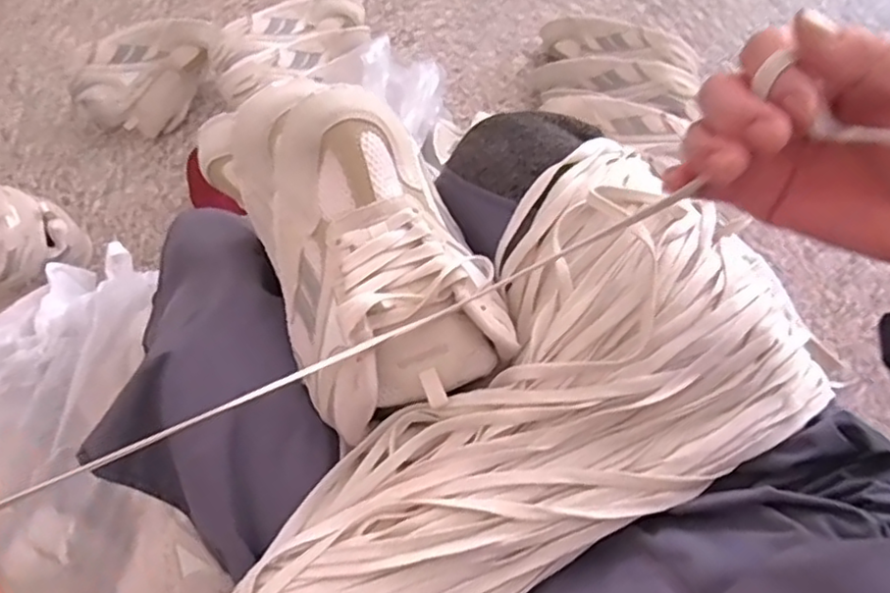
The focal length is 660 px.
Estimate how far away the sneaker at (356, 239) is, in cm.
39.3
